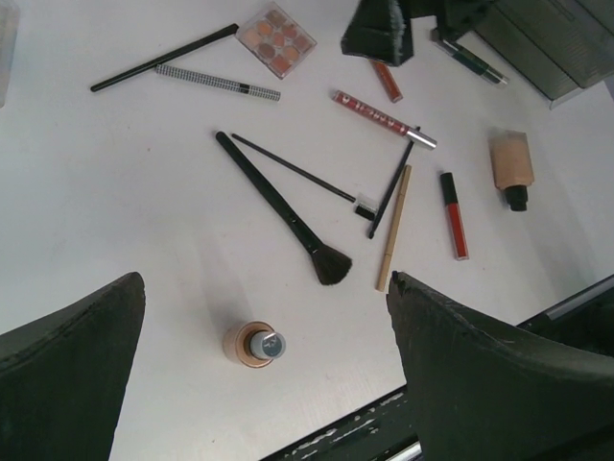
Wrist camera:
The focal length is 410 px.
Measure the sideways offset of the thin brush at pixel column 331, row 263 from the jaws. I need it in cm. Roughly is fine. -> 6 to the right
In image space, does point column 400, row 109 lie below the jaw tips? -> no
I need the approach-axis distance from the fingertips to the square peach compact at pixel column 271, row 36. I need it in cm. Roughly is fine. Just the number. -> 38
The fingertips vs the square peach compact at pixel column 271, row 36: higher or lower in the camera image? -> lower
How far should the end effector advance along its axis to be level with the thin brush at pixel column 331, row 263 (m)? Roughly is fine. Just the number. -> 0.15
